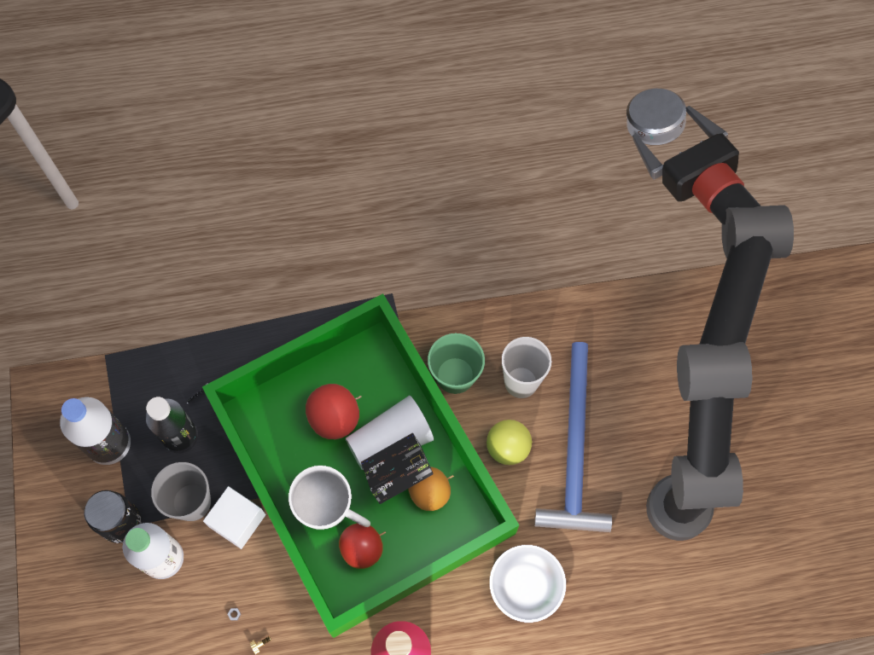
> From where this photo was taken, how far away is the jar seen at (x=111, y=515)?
Approx. 1.62 metres
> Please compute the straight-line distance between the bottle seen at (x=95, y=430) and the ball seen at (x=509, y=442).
Approx. 0.58 metres
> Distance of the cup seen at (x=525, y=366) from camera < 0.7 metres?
No
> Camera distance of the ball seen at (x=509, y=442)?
Approx. 1.69 metres
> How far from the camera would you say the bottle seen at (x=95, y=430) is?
Approx. 1.61 metres
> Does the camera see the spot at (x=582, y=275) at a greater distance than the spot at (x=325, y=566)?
Yes
